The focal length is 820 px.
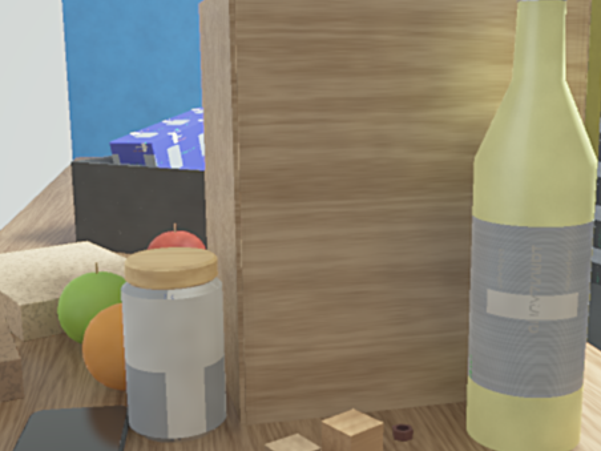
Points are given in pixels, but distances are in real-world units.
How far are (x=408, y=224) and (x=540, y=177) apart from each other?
11.2 centimetres

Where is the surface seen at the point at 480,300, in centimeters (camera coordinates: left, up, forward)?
(-11.6, -4.8, 52.4)

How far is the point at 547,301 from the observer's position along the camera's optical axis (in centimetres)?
50.0

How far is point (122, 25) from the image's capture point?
2.222 meters

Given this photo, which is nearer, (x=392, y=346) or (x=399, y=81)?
(x=399, y=81)

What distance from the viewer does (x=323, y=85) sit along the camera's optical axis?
1.770 ft

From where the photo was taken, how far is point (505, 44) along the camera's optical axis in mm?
562

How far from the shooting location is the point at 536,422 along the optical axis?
516 mm

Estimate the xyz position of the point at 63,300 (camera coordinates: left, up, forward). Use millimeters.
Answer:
(208, -65, 719)

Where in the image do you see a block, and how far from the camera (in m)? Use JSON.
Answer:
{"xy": [353, 442], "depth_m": 0.495}

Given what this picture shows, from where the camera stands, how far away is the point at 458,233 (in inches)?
22.85

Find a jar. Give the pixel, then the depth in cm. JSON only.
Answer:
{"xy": [174, 343], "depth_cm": 52.9}

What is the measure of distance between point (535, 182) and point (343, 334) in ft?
0.573

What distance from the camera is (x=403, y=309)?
582 mm

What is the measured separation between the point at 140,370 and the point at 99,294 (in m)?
0.188

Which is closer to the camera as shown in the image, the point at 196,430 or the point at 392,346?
the point at 196,430

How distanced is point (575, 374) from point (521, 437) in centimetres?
5.2

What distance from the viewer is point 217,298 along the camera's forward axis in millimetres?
546
